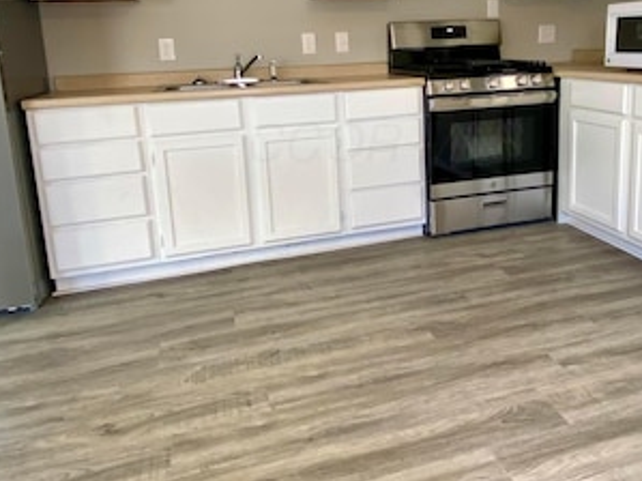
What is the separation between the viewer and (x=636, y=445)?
1.67 m

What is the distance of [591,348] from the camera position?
2.13 metres

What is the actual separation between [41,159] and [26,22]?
718 millimetres

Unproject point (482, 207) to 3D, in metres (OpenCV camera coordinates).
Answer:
(0.96, -0.21, 3.33)

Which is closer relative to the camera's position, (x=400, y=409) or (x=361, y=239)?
(x=400, y=409)

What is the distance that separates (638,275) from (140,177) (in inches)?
96.2

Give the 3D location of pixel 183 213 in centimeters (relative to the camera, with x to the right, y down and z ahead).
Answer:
(-67, -16, 303)

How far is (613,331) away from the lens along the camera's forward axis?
2224 millimetres

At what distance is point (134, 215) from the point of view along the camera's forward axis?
117 inches

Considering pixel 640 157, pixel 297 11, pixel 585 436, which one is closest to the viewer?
pixel 585 436

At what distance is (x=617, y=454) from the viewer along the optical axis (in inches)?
64.8

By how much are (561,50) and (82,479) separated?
11.7 ft

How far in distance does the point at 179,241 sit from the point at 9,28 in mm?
1246

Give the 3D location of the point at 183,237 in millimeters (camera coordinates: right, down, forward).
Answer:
(-672, -47, 3063)

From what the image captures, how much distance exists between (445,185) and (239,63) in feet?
4.54

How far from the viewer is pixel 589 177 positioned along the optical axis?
3077 mm

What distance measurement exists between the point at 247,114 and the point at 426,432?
5.82 feet

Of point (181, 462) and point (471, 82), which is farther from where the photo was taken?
point (471, 82)

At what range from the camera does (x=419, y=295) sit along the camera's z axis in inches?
105

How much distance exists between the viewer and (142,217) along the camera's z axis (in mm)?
2992

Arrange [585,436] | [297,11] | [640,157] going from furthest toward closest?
[297,11] → [640,157] → [585,436]

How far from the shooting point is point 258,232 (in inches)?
124
